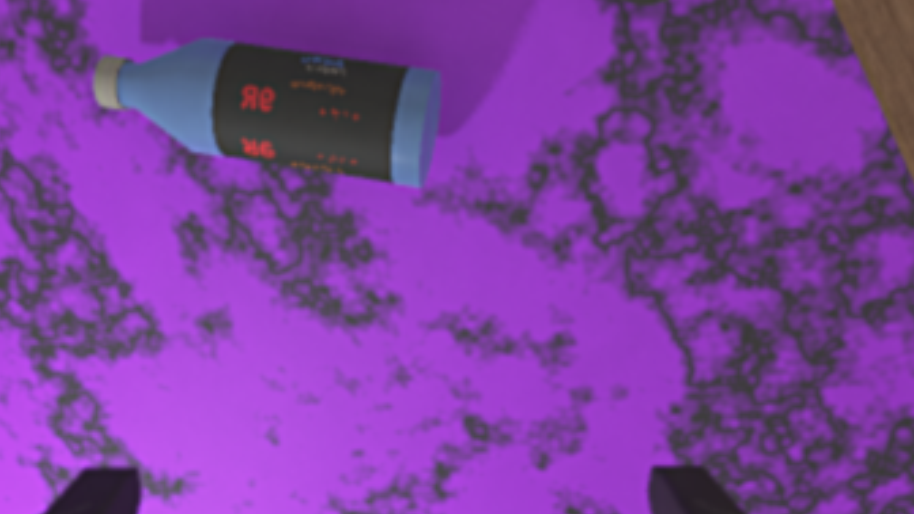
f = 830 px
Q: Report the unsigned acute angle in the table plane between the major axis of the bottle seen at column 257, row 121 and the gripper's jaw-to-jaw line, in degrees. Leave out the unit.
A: 6
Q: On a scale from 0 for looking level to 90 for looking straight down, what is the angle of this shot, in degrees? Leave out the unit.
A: 68
